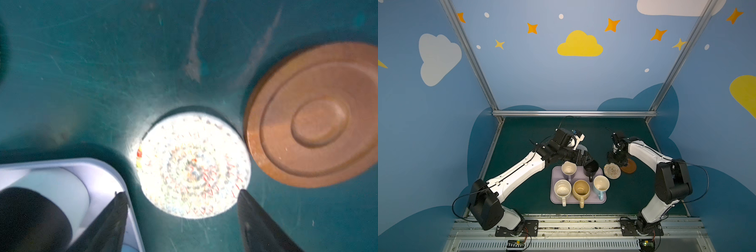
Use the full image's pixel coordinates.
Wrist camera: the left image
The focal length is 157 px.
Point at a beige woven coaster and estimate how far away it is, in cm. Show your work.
Position in the image: (193, 165)
Edges: (160, 209), (226, 120)
Span in pixels = sqrt((226 - 160)^2 + (209 - 120)^2) = 111 px
Physical span: about 10.8 cm
Distance = focal length * physical span / span in pixels = 157 * 10.8 / 111 = 15.3 cm
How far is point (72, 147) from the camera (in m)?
0.152
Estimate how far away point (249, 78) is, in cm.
12.1
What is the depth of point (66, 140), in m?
0.150
